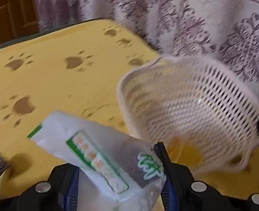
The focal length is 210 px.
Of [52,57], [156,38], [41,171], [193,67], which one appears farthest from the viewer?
[156,38]

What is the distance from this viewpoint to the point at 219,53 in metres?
0.339

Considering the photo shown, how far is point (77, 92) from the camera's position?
1.103 feet

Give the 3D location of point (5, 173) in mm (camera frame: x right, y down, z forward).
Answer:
(-152, 87, 209)

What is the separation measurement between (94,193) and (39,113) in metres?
0.247

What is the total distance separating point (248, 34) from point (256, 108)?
0.169m

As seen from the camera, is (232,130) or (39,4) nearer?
(232,130)

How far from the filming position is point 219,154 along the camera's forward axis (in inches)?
9.70

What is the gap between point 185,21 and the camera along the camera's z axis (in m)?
0.335

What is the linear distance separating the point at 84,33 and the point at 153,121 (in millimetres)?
306

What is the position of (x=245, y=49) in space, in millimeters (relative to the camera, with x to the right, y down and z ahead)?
(223, -104, 337)

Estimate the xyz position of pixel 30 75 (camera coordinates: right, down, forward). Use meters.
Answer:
(-0.192, -0.057, 0.362)

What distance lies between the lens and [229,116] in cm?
27.3

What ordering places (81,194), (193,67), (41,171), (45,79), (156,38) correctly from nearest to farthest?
(81,194) < (41,171) < (193,67) < (45,79) < (156,38)

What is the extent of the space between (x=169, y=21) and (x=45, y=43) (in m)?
0.301

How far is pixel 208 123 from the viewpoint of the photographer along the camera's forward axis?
28.8 centimetres

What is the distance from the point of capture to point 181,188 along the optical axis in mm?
81

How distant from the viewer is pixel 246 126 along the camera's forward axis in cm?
24.3

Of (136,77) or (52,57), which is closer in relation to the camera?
(136,77)

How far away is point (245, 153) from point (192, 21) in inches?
9.46

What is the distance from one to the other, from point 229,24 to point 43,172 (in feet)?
1.201

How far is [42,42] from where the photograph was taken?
0.449 m

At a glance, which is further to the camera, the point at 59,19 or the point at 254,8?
the point at 59,19
